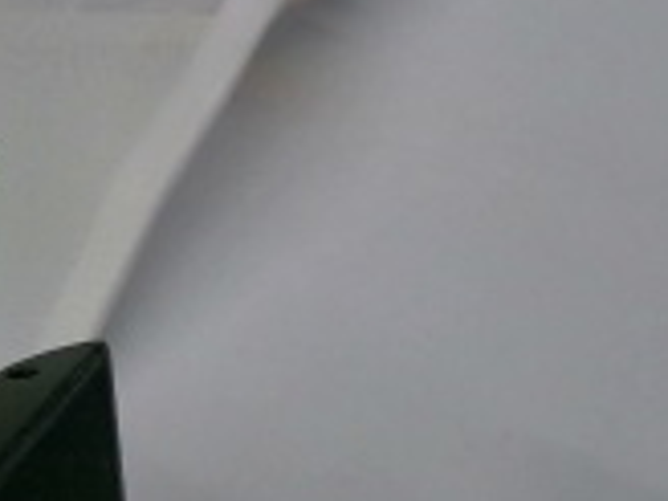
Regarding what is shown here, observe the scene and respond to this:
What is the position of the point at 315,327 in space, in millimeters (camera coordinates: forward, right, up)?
(183, -4, -16)

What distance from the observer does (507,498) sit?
0.518 feet

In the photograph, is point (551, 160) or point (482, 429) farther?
point (551, 160)

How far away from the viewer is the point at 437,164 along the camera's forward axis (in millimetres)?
222

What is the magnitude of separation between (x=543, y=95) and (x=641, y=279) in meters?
0.069

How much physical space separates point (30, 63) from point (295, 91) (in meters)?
0.068

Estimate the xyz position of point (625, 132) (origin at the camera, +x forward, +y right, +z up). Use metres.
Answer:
(0.240, 0.079, 0.032)

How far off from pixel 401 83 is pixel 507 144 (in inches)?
1.37

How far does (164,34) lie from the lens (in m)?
0.201

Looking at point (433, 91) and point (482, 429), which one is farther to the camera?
point (433, 91)

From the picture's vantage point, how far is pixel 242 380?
17.2 cm

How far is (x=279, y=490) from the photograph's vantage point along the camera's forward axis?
156mm

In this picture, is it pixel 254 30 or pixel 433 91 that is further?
pixel 433 91

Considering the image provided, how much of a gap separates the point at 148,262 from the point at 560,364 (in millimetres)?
89

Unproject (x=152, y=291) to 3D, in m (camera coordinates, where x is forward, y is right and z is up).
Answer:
(0.186, -0.037, -0.009)

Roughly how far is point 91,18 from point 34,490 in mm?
153

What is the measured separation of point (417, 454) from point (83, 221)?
7.8 centimetres

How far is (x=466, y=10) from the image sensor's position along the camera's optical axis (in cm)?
27.5

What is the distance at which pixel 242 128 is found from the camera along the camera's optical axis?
22.6cm

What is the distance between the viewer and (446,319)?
0.187 meters

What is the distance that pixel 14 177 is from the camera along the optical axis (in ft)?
0.595
